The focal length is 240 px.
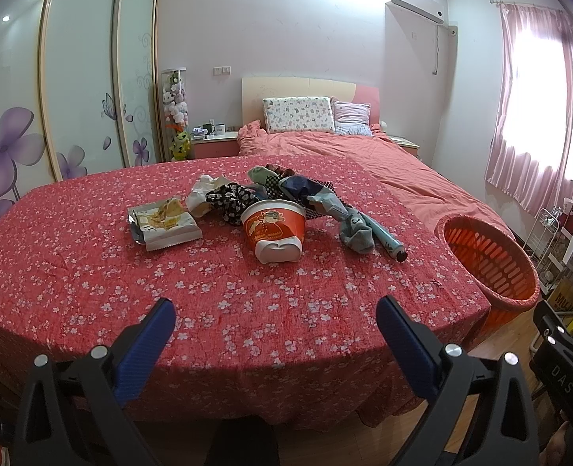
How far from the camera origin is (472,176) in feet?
7.214

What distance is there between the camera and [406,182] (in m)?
1.243

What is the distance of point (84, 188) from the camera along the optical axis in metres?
0.475

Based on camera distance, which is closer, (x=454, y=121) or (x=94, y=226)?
(x=94, y=226)

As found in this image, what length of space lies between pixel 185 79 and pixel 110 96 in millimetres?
971

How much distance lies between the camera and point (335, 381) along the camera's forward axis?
21.7cm

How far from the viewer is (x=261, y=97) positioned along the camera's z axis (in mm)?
2038

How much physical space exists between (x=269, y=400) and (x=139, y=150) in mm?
2020

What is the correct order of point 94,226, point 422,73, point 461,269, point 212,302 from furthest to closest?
point 422,73
point 94,226
point 461,269
point 212,302

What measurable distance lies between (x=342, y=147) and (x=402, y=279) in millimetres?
1706

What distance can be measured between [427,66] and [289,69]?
1779 millimetres

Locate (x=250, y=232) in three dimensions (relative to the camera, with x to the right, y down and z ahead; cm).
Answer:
(-4.4, -0.1, 29.5)

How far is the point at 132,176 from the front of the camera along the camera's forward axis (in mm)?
525

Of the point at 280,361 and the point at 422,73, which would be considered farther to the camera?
the point at 422,73

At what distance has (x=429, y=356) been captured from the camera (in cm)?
6.5

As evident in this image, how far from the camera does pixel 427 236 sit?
354mm

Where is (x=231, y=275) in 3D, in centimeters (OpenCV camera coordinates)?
(-6.2, 4.8, 26.7)

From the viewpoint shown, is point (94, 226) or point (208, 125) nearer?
point (94, 226)

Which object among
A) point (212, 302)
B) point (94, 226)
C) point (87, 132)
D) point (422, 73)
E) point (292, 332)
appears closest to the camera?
point (292, 332)

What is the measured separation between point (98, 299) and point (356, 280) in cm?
30.4

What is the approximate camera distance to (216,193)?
0.333 meters

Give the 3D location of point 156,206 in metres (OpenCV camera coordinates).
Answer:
(-0.217, -0.045, 0.365)

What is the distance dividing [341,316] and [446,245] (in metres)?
0.253
